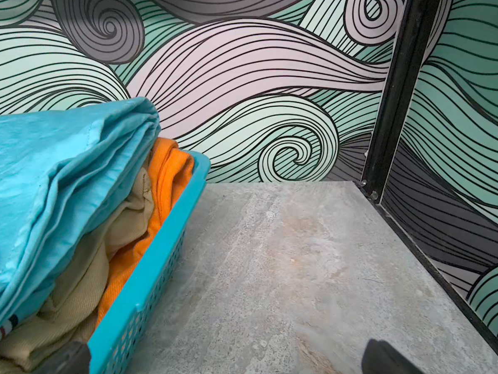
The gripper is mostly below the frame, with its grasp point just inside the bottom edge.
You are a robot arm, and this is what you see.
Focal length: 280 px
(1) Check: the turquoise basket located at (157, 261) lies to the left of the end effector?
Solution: Yes.
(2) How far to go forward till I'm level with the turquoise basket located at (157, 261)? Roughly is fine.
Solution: 9 cm.
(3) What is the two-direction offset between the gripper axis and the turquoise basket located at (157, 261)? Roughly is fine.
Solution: 4 cm to the left, 3 cm down.
